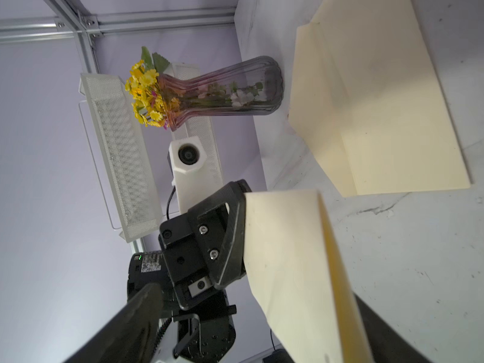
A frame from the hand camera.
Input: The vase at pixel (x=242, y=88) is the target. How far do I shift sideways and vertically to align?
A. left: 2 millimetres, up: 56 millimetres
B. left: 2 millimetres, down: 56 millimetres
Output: A
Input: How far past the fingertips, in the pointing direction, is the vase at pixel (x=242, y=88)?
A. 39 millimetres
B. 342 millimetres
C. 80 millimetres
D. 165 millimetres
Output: B
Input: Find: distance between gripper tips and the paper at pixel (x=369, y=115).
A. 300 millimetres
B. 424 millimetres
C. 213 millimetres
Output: C
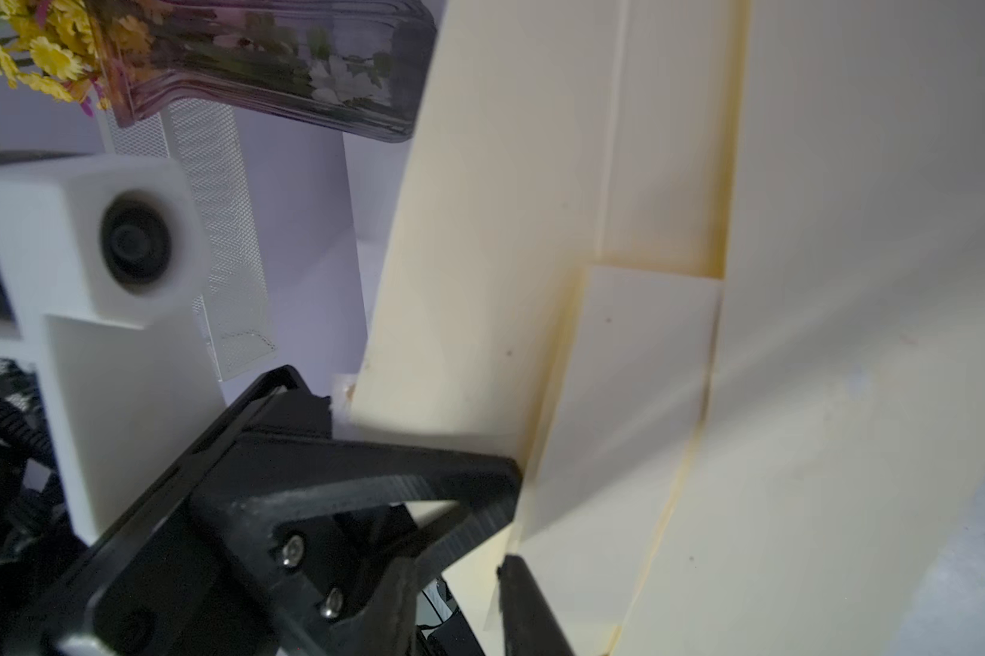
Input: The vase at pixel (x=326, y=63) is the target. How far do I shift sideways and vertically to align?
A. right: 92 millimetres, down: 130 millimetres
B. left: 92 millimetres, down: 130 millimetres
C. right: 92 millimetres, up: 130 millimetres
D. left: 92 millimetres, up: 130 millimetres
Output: D
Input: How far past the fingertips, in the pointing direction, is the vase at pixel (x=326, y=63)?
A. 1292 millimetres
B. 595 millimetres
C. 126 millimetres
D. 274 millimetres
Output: D
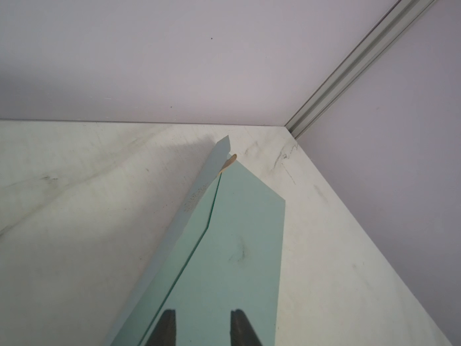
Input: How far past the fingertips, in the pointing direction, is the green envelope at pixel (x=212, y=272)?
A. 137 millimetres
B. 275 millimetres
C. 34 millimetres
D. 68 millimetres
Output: D
